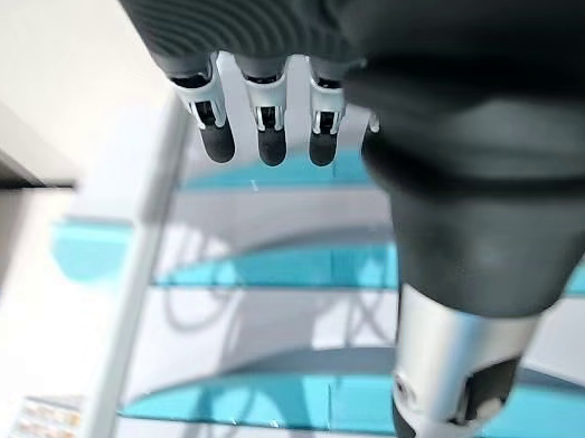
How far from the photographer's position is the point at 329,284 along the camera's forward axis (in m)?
0.269

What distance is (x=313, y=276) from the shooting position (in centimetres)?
27.3

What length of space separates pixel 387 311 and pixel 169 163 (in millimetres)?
282

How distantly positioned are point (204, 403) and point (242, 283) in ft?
0.313

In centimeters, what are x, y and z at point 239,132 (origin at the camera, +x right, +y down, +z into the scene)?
(-5.9, -9.5, 39.6)

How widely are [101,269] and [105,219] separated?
0.208ft

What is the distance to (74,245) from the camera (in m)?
0.423

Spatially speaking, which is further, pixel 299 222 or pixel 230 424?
pixel 299 222

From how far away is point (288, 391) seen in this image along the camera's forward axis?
22.5 centimetres

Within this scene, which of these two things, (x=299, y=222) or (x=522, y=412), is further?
(x=299, y=222)

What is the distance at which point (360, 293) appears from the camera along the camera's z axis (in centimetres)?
26.1

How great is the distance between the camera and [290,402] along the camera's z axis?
0.220 m

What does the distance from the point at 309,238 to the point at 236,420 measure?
0.152m

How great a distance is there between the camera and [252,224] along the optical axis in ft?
1.043

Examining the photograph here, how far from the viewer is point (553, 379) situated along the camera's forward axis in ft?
0.703

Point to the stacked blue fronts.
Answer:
(271,265)

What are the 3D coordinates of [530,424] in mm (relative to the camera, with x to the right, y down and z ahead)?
(142, 122, 196)
